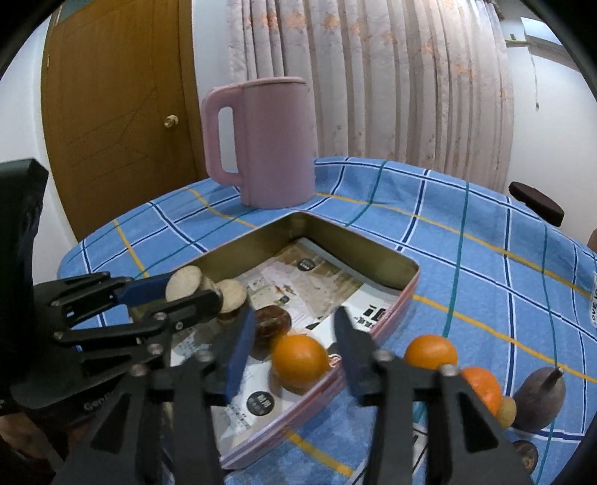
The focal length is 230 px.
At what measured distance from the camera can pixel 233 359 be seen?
3.08 inches

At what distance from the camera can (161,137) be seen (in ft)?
2.533

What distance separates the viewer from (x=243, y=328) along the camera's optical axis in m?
0.099

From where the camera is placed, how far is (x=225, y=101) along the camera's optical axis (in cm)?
26.7

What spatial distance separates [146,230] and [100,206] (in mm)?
746

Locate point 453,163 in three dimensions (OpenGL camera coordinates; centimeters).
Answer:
(114.9, 65.2, -122.3)

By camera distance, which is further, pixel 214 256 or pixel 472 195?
pixel 472 195

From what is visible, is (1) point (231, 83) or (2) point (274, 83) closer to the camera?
(2) point (274, 83)

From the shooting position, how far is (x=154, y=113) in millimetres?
697

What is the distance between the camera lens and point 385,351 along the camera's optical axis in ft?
0.254

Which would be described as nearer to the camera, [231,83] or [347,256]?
[347,256]

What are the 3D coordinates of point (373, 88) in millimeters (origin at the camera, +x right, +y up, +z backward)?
(418, 851, -877)

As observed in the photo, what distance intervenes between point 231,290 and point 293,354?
7.6cm

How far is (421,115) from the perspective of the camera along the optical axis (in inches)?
37.82

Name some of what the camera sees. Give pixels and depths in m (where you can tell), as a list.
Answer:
- orange (300, 360): 0.120 m
- small tan fruit (507, 410)

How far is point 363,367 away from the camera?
7.2cm

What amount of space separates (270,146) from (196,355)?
1.037ft

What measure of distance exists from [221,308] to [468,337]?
8.07 inches
